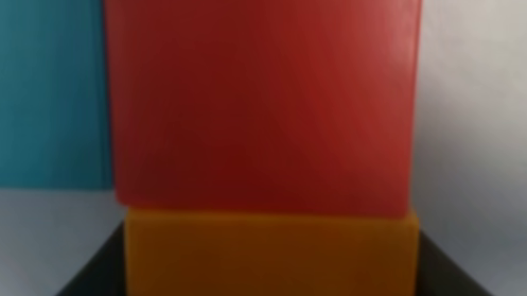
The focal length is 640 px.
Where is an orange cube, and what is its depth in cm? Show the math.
Position in the image: (268, 274)
Endpoints: (126, 272), (416, 272)
Size in pixels = 416 − 126 = 290 px
Physical size ≈ 4.1 cm
Depth = focal length × physical size / size in pixels = 640 × 4.1 / 290 = 9.0 cm
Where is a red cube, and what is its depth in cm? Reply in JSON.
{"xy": [263, 54], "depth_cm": 8.7}
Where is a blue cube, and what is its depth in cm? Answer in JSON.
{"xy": [4, 39], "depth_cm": 9.5}
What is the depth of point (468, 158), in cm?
13.0
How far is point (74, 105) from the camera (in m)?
0.10
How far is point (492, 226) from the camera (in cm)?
13.2
